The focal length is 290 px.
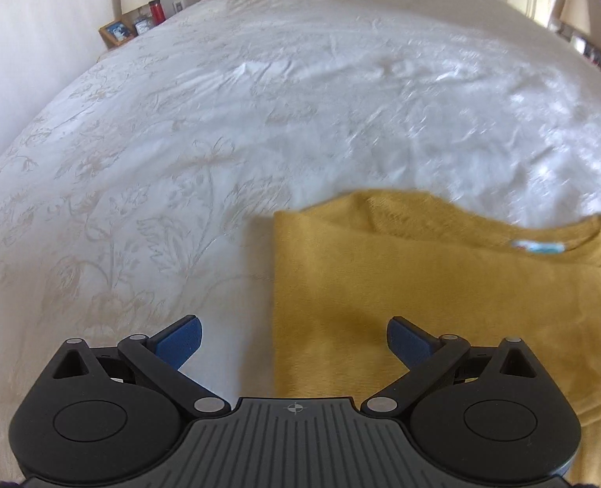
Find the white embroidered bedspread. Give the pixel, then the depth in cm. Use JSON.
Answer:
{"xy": [181, 154], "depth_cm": 25.0}

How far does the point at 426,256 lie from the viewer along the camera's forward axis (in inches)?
6.78

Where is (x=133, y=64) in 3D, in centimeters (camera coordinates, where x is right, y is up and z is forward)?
(-36.0, 39.4, 46.7)

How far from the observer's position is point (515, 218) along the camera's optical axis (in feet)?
0.598

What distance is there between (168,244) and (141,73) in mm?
469

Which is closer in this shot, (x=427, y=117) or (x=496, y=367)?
(x=496, y=367)

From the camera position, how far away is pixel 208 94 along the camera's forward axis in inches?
12.60

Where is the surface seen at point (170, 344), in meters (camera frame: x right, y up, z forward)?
(-0.050, -0.039, 0.100)

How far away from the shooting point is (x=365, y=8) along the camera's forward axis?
23.58 inches

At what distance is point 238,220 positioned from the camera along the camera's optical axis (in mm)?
199

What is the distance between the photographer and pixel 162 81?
0.382 metres

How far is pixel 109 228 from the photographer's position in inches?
8.06

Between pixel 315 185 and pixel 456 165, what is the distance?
122 millimetres

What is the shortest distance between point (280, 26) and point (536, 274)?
638 mm

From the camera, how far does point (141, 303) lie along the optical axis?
0.552ft

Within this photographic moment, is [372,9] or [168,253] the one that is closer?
[168,253]

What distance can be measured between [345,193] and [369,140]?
69mm

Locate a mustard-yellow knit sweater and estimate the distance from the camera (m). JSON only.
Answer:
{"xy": [436, 288], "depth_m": 0.159}

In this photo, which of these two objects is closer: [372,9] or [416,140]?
[416,140]
